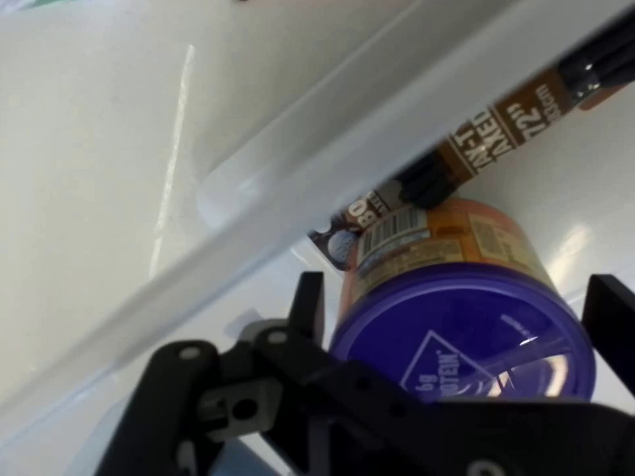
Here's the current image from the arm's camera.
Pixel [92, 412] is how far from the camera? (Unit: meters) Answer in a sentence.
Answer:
The depth at pixel [92, 412] is 0.293 m.
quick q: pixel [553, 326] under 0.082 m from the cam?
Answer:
No.
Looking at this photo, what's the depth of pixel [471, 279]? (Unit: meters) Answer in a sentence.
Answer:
The camera is separated from pixel [471, 279] by 0.150 m.
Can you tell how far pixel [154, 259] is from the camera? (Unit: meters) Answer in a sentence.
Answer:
In camera coordinates, pixel [154, 259] has a depth of 0.246 m.
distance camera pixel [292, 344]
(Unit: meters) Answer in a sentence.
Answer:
From the viewpoint of this photo, pixel [292, 344] is 0.114 m away.
